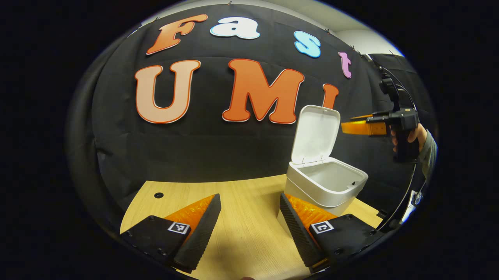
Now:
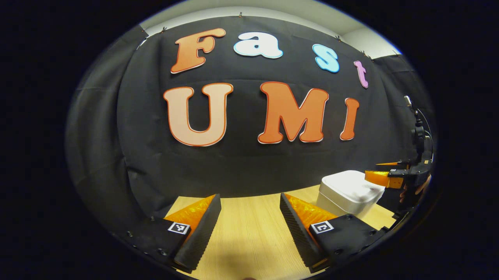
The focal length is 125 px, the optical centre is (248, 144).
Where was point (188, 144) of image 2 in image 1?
[152, 121]
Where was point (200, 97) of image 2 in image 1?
[168, 74]
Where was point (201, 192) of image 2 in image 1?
[167, 175]
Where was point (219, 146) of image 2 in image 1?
[182, 123]
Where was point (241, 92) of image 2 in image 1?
[210, 70]
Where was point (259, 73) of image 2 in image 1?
[230, 52]
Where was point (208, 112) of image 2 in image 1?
[173, 88]
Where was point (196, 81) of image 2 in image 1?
[167, 60]
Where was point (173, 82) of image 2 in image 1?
[146, 62]
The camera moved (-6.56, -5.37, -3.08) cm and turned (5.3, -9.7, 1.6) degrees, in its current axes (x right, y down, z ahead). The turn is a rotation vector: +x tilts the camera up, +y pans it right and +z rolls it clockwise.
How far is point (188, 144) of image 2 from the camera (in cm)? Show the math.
Same point in image 1: (152, 121)
Lens distortion: too large to triangulate
Estimated depth ≈ 49.9 cm
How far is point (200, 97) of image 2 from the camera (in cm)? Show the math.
Same point in image 1: (168, 74)
Lens distortion: too large to triangulate
Estimated depth ≈ 45.2 cm
